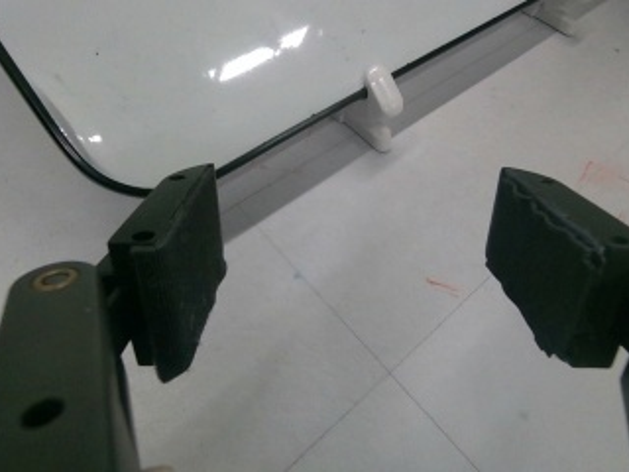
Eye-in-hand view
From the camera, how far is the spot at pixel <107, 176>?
roughly 0.138 meters

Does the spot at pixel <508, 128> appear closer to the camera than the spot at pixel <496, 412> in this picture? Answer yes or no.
no

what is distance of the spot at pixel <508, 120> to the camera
roughly 0.222 meters

